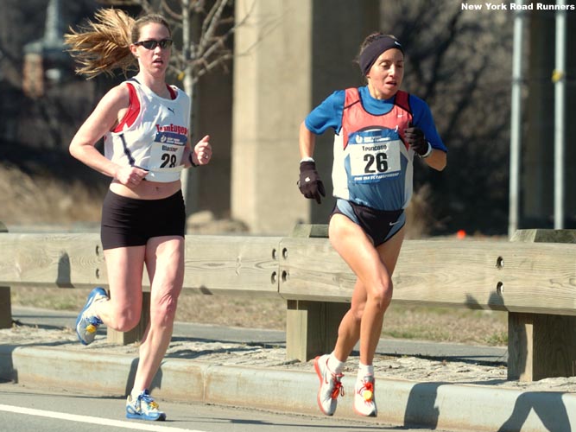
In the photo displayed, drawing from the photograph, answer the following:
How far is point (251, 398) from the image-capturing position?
14328 mm

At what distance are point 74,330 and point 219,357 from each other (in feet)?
11.7

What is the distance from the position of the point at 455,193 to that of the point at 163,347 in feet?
205

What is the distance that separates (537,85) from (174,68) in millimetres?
38313

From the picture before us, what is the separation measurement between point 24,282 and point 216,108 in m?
48.1

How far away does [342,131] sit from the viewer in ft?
42.4

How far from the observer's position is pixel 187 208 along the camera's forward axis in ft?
116

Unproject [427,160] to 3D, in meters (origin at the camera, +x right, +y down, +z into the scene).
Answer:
(0.73, -0.29, 13.17)

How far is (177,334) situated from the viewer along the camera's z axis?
64.6 ft

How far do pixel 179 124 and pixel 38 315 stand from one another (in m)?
10.5

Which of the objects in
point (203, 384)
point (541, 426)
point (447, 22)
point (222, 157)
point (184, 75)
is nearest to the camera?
point (541, 426)

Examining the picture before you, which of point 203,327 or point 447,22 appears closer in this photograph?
point 203,327

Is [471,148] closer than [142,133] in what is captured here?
No

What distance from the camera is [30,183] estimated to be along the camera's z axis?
73.6m

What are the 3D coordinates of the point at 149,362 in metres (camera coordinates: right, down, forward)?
(-0.74, 0.78, 13.44)

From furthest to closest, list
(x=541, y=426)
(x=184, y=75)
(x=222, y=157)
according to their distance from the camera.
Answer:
(x=222, y=157) → (x=184, y=75) → (x=541, y=426)

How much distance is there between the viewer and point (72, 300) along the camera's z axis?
27.5m

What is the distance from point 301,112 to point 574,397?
128ft

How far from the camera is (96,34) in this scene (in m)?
13.9

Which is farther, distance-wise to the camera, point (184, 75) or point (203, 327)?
point (184, 75)

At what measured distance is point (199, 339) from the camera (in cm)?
1853

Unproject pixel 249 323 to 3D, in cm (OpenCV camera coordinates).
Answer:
(-36, 99, 2305)

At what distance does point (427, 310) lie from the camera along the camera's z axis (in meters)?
26.6
